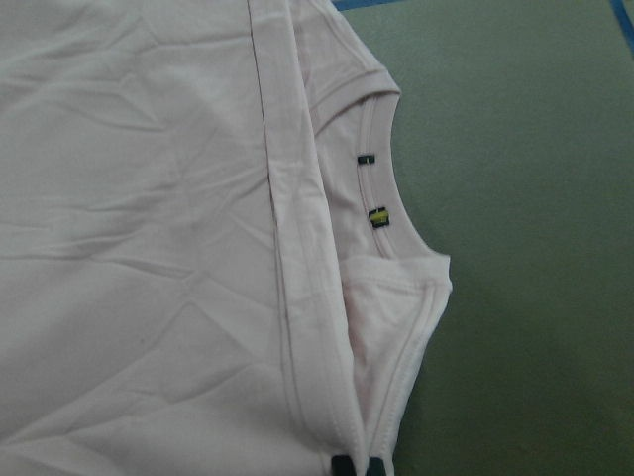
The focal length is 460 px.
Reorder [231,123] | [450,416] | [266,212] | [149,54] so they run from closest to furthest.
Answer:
1. [450,416]
2. [266,212]
3. [231,123]
4. [149,54]

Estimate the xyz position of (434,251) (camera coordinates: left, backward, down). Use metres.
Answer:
(-0.087, -0.341, 0.011)

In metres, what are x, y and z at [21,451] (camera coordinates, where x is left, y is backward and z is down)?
(0.191, -0.293, 0.139)

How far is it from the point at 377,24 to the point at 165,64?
18.6 centimetres

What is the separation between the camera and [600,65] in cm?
37.7

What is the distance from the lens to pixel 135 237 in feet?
1.135

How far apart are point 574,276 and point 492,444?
13.3 cm

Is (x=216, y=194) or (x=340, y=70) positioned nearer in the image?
(x=216, y=194)

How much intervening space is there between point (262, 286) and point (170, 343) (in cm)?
7.5

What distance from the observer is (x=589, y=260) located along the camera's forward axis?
1.103 ft

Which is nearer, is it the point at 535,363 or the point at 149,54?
the point at 535,363

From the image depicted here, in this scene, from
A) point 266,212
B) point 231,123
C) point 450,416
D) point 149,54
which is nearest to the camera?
point 450,416

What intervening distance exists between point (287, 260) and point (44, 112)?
9.79 inches

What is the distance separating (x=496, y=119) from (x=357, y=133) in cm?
11.3

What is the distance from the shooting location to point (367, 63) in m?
0.386

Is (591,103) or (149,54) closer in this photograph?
(591,103)

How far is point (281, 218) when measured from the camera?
34.2 cm

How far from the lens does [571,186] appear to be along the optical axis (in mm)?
351

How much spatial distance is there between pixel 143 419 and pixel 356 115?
0.901ft

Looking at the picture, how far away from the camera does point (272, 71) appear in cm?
38.2

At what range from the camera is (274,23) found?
1.300 feet

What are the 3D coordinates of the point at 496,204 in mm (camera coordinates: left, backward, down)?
(-136, -350, -24)

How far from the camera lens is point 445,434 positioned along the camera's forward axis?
308 mm
